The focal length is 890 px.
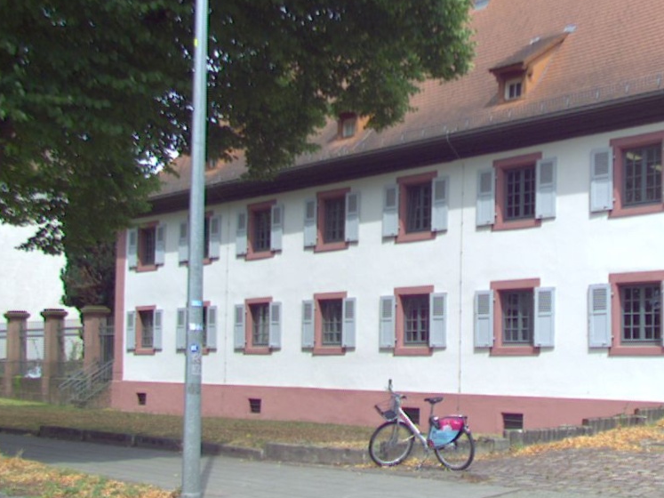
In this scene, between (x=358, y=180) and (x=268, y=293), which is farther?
(x=268, y=293)

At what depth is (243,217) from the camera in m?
28.6

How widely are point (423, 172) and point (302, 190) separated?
4.69 m

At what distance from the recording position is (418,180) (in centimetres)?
2342

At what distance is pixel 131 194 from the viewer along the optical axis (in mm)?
21194

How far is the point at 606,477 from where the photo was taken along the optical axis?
32.3 feet

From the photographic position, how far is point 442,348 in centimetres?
2212

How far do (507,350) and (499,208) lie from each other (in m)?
3.37

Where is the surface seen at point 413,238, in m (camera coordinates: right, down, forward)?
(2.17, -0.25, 23.31)

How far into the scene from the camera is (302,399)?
2569 cm

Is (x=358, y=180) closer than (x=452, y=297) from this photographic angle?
No

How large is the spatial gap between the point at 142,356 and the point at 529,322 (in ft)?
50.6

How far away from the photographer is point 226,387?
2841cm

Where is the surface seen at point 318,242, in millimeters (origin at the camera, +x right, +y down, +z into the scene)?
(-332, -176, 25991)

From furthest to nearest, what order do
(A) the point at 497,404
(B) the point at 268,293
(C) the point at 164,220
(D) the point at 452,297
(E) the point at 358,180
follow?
1. (C) the point at 164,220
2. (B) the point at 268,293
3. (E) the point at 358,180
4. (D) the point at 452,297
5. (A) the point at 497,404

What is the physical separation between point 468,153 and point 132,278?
51.3 ft

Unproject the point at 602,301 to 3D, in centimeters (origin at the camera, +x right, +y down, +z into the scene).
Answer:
(593, 111, 1898)

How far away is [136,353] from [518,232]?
55.1 ft

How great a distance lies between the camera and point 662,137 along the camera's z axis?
18.5 metres

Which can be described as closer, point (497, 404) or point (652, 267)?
point (652, 267)

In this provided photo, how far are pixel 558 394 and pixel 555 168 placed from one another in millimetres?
5051

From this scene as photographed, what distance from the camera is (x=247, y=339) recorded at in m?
27.9

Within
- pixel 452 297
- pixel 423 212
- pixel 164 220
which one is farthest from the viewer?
pixel 164 220
